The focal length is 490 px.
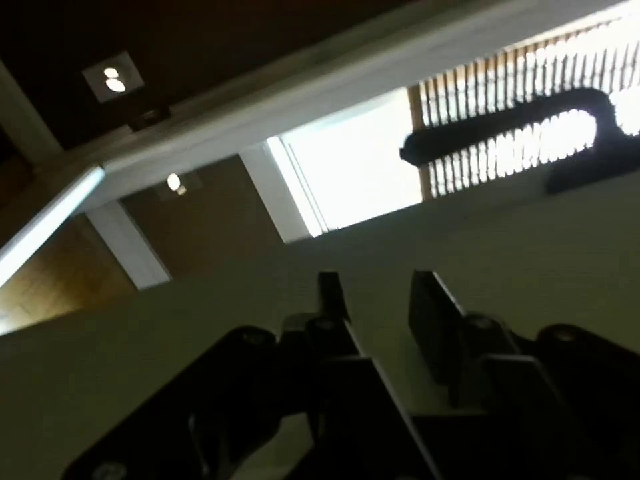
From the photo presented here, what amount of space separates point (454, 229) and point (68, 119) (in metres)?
0.97

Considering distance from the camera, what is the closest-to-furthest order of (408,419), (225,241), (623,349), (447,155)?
(408,419), (623,349), (447,155), (225,241)

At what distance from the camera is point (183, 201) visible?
1.20 meters

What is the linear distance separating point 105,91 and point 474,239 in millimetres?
916

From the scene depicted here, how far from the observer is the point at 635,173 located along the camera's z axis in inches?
10.68

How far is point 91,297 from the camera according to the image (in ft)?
4.09

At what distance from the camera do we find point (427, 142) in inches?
10.51

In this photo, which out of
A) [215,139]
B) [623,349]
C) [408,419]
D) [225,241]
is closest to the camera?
[408,419]

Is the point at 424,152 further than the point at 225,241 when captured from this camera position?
No

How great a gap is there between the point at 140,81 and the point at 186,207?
34.5 cm

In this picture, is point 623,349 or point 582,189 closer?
point 623,349

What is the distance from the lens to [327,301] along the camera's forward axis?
14.5 centimetres

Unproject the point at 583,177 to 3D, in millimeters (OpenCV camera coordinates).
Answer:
(144, -35, 278)

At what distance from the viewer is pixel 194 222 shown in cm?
123.9

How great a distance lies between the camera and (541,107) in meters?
0.25

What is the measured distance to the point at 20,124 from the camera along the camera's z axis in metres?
1.00

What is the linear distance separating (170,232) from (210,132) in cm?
43.0

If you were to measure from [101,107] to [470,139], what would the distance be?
3.017 feet

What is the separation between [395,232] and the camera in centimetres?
29.3

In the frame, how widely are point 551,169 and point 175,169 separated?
79.3cm

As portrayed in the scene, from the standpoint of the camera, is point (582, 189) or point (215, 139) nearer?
point (582, 189)

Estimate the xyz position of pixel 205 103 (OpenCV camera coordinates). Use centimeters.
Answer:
(-22.9, -27.3, 96.3)

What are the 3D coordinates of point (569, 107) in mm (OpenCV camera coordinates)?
(124, -67, 253)
